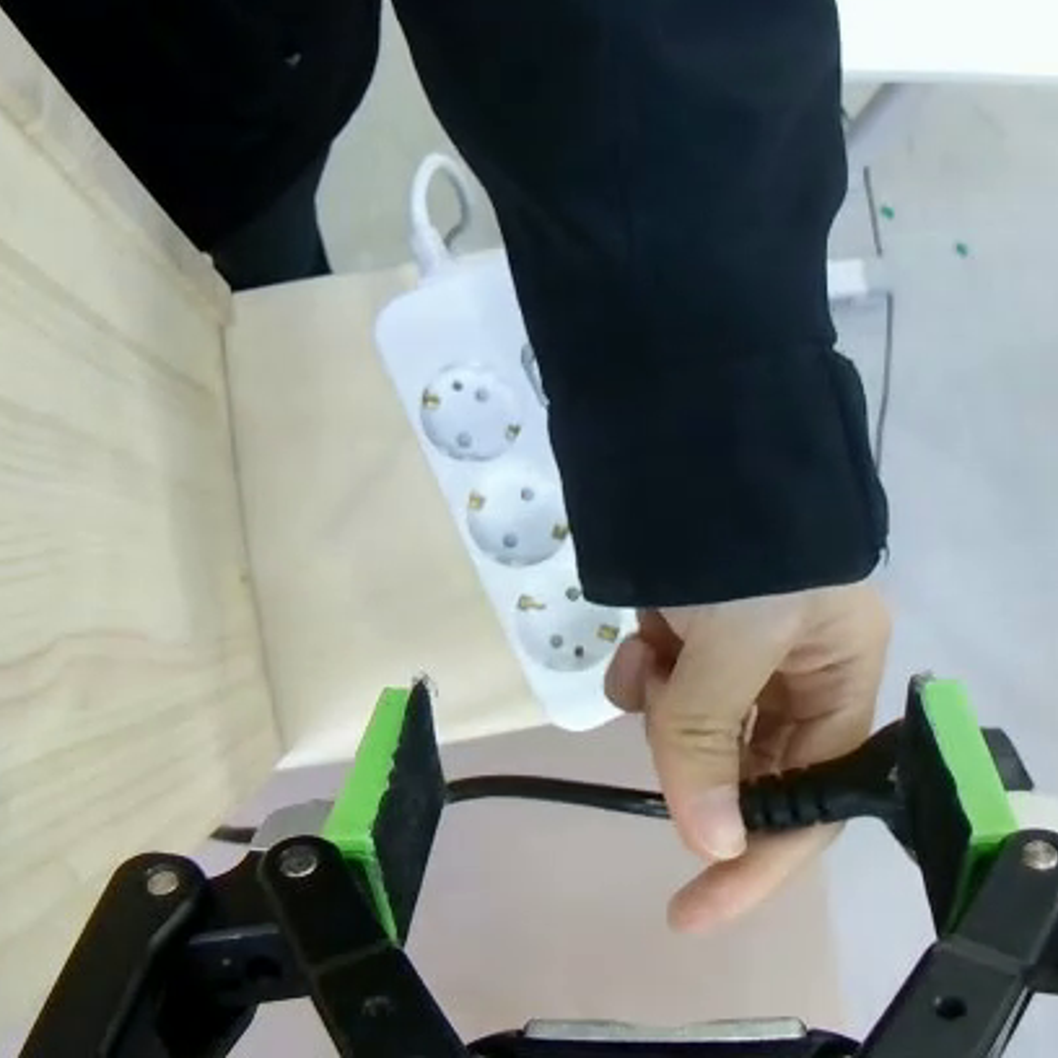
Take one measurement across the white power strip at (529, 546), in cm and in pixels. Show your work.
Physical span ≈ 17.4 cm
Opposite edges: (432, 275), (593, 724)
Span in the image = √((593 - 432)² + (724 - 275)²) = 477 px
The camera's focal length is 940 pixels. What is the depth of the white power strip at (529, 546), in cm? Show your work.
Depth = focal length × physical span / span in the image = 940 × 17.4 / 477 = 34.3 cm
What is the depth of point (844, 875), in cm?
134.3
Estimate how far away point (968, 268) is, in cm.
148.8
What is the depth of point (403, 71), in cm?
138.0
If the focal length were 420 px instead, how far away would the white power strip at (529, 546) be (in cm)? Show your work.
Depth = focal length × physical span / span in the image = 420 × 17.4 / 477 = 15.3 cm
